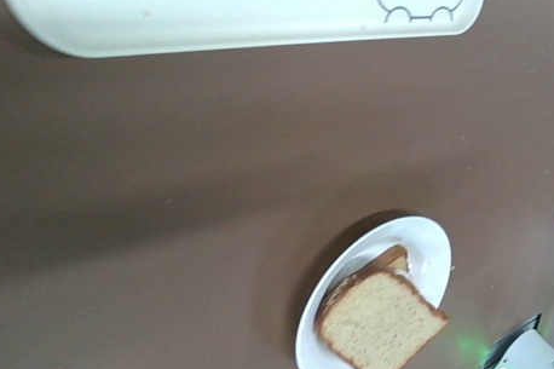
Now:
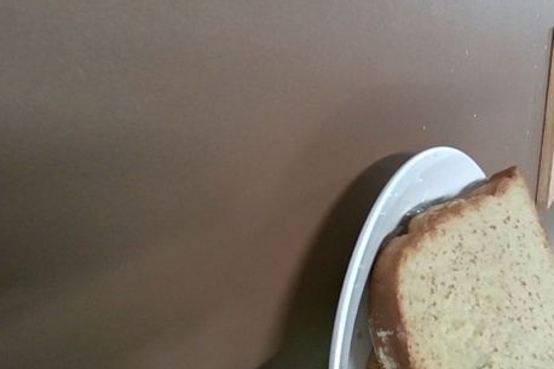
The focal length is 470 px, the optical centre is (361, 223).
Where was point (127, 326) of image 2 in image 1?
[266, 243]
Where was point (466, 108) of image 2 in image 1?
[457, 167]
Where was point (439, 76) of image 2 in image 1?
[431, 156]
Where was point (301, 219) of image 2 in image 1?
[331, 219]
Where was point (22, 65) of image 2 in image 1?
[257, 182]
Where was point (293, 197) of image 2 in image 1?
[328, 211]
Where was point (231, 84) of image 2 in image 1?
[310, 178]
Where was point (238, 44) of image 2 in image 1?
[314, 166]
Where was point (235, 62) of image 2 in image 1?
[312, 171]
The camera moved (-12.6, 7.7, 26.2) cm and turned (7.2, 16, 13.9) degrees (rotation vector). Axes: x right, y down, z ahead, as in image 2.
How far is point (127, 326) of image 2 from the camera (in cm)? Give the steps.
In image 1: (266, 243)
Lens distortion: small
Without the rotation = (266, 243) rotated by (-7.2, -16, -13.9) degrees = (132, 350)
Shift in y = 350 − 326 = 24 px
Pixels from centre = 350 − 223 = 127 px
Depth = (focal length × move down − pixels from centre × move ahead) / shift = (470 × 7.7 − 127 × 26.2) / 24 = (3619 − 3327.4) / 24 = 291.6 / 24 = 12.2 cm
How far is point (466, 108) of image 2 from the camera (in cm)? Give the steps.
In image 1: (457, 167)
Lens distortion: small
Without the rotation = (457, 167) rotated by (-7.2, -16, -13.9) degrees = (316, 221)
Shift in x = 316 − 466 = -150 px
Pixels from centre = 316 − 361 = -45 px
Depth = (focal length × move right − pixels from centre × move ahead) / shift = (470 × (-12.6) − (-45) × 26.2) / (-150) = (-5922 − (-1179)) / (-150) = -4743 / (-150) = 31.6 cm
